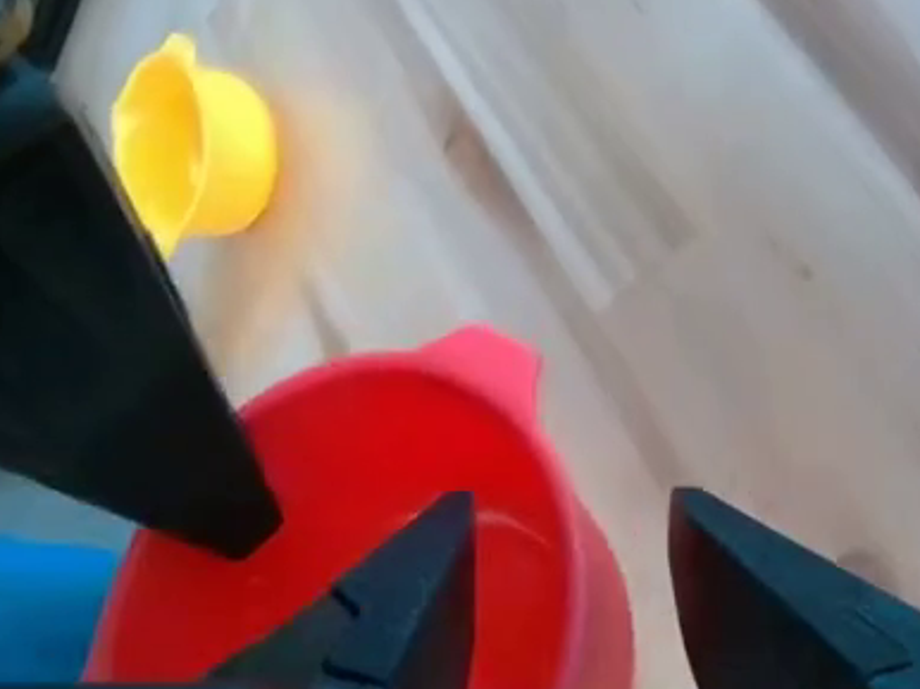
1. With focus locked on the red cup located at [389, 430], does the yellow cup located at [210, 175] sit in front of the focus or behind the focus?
behind the focus
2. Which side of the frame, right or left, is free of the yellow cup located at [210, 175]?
right
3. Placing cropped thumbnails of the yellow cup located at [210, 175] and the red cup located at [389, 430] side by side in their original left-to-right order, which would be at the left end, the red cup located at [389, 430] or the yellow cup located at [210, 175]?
the yellow cup
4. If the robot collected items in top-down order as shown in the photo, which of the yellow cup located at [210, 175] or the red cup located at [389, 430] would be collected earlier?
the yellow cup
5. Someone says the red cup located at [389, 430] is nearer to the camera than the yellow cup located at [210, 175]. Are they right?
yes
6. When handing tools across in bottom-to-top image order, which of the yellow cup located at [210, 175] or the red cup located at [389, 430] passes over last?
the yellow cup
